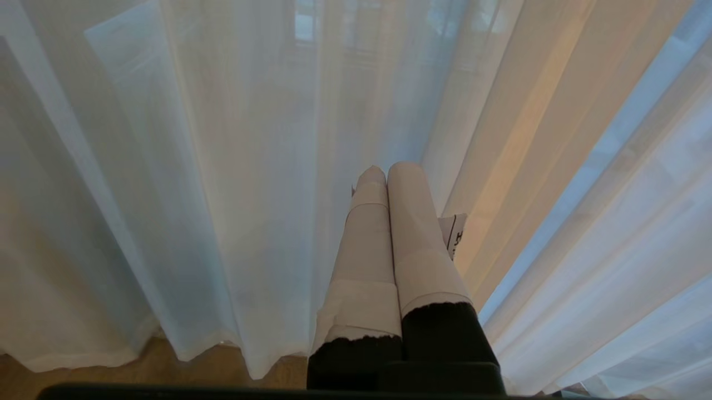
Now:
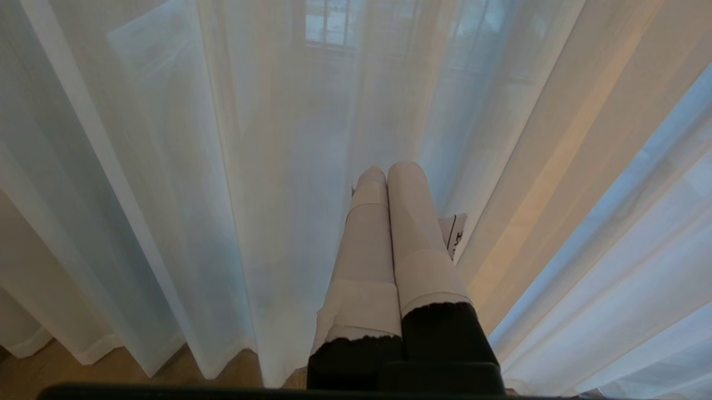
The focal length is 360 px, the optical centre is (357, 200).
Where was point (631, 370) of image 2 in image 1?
[610, 364]
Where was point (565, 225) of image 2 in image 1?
[529, 216]
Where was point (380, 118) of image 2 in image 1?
[346, 112]
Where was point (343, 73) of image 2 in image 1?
[308, 68]
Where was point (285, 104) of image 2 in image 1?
[256, 99]
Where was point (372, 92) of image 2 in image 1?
[336, 87]
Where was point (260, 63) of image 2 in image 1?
[231, 60]
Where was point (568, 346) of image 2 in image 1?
[546, 340]
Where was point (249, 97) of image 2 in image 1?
[222, 92]
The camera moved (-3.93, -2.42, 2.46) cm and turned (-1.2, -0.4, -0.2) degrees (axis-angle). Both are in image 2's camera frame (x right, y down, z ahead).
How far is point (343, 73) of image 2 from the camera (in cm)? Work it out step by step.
Same point in image 1: (308, 68)
Lens distortion: small
Corrected for the turn = (308, 68) rotated by (1.2, 0.4, 0.2) degrees = (311, 59)
Parallax in x = 311 - 343 = -32 px
Pixels from centre = 311 - 357 = -46 px
Depth = (focal length * move right - pixels from centre * move ahead) / parallax = (360 * (-3.93) - (-46) * 2.46) / (-32) = (-1414.8 - (-113.16)) / (-32) = -1301.64 / (-32) = 40.7 cm
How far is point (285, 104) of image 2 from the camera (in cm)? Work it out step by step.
Same point in image 1: (256, 99)
Lens distortion: small
Corrected for the turn = (256, 99) rotated by (1.2, 0.4, 0.2) degrees = (258, 91)
Parallax in x = 258 - 285 = -27 px
Pixels from centre = 258 - 357 = -99 px
Depth = (focal length * move right - pixels from centre * move ahead) / parallax = (360 * (-3.93) - (-99) * 2.46) / (-27) = (-1414.8 - (-243.54)) / (-27) = -1171.26 / (-27) = 43.4 cm
